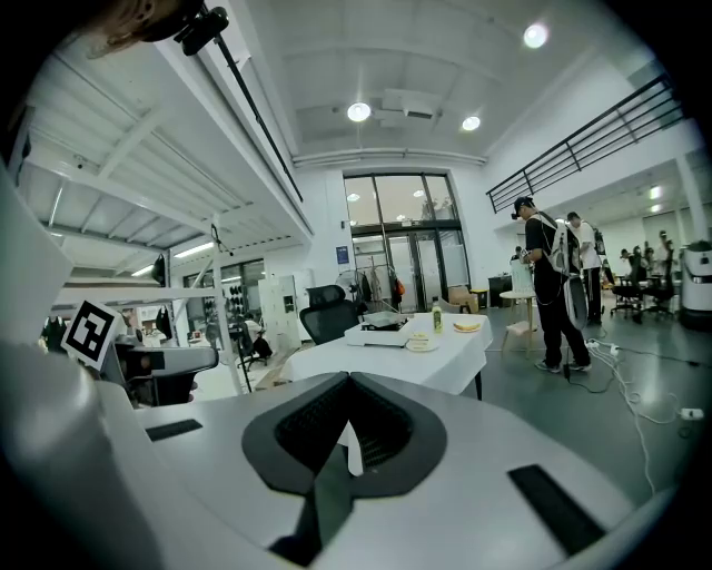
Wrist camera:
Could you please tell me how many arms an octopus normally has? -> An octopus normally has eight arms.
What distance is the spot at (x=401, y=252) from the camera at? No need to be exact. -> ~4.5 metres
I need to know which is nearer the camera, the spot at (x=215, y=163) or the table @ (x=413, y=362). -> the table @ (x=413, y=362)
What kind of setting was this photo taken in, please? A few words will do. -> A large indoor workspace
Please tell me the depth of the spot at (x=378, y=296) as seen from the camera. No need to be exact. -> ~4.2 metres
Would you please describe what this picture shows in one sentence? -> A wide-angle view past a dark gripper shows a bright, high-ceilinged room with a white-covered table holding several items, an office chair, and people standing to the right.
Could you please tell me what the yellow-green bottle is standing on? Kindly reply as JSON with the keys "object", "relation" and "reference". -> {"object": "yellow-green bottle", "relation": "on", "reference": "table with a white covering"}
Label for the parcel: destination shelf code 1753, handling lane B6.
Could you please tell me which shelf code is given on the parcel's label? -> The shelf code on the label is 1753.
